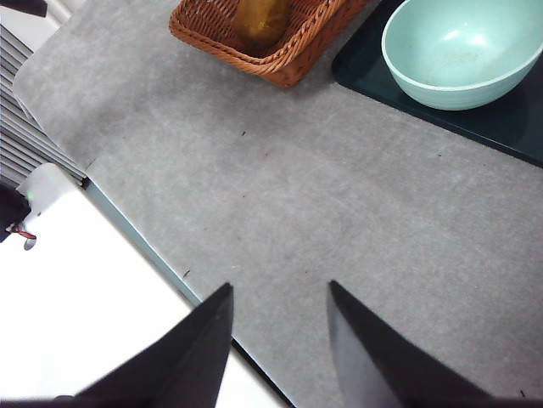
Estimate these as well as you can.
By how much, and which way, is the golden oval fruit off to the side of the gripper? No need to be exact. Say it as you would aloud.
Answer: left by two centimetres
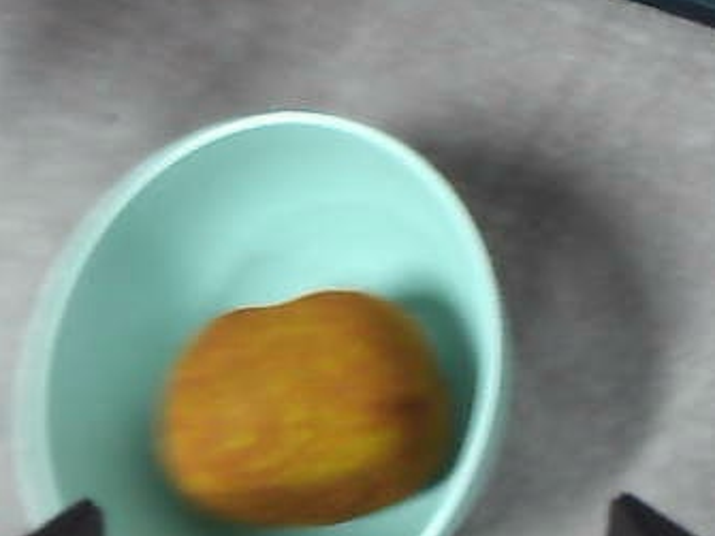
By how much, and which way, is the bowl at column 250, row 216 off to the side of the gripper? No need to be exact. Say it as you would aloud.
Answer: left by three centimetres
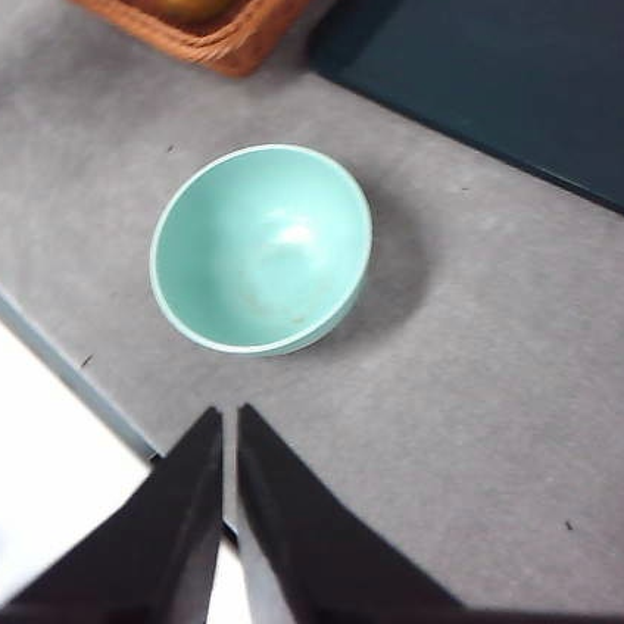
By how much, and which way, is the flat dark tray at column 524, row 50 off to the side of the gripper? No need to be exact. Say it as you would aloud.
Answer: right by eighteen centimetres
